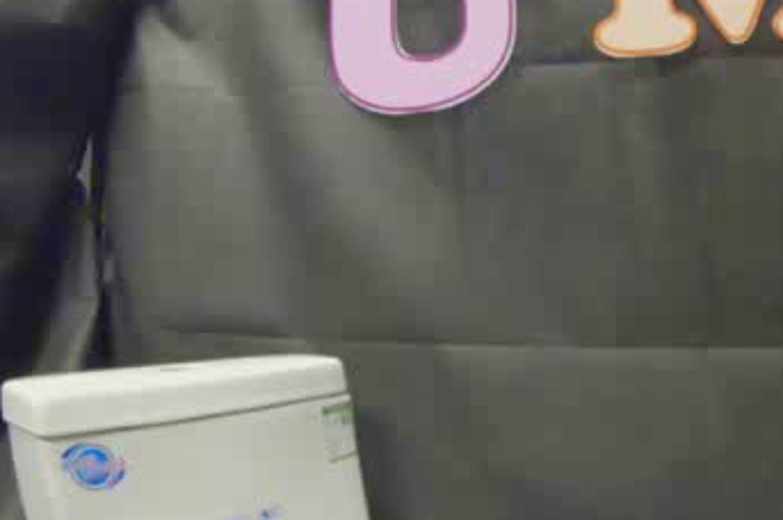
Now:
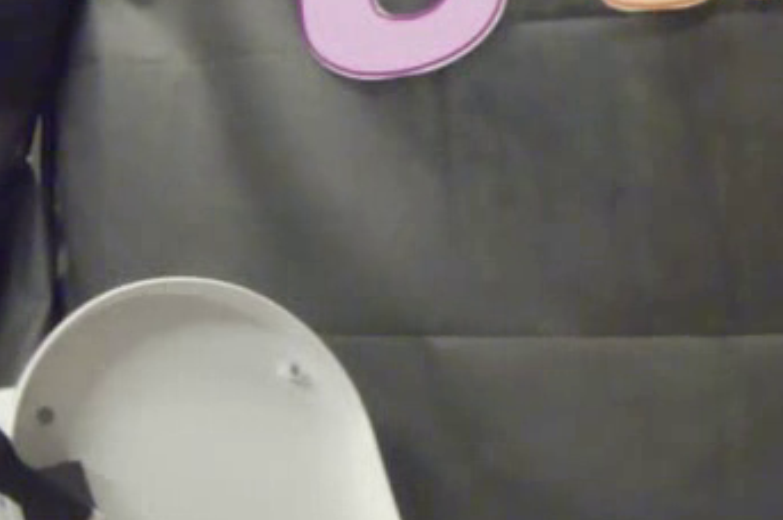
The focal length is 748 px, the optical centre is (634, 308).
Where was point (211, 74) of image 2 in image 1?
[249, 105]
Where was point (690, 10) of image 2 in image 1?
[674, 56]
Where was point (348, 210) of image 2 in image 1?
[371, 231]
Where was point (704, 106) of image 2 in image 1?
[687, 142]
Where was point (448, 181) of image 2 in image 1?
[461, 207]
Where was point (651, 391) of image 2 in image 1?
[637, 396]
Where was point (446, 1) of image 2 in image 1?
[460, 44]
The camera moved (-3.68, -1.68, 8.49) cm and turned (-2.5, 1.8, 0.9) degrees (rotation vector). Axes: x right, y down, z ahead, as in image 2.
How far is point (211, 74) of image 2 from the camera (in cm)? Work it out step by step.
Same point in image 1: (249, 105)
Lens distortion: too large to triangulate
Estimated depth ≈ 74.5 cm
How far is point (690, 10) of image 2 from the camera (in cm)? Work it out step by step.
Same point in image 1: (674, 56)
Lens distortion: too large to triangulate
Estimated depth ≈ 65.8 cm
